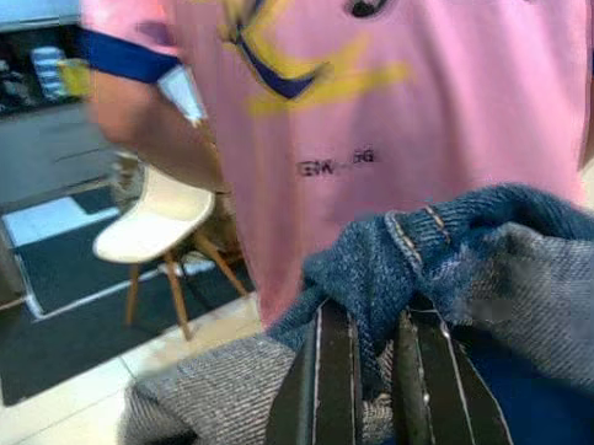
What's the z-distance of point [282, 46] from the camera? Reply in plain English.
=> 32.4 cm.
Taking 75 cm as the threshold, is point [245, 140] beyond it from the camera? True or false?
=> False
Estimate how far from the lens point [309, 180] is. Reply in plain English.
=> 36.1 cm.
Camera distance of point [239, 0]? Reply in plain English.
=> Close to 32.6 cm.
How far is it from point [278, 82] over to point [353, 141]? Reply in plain English.
=> 6.4 cm
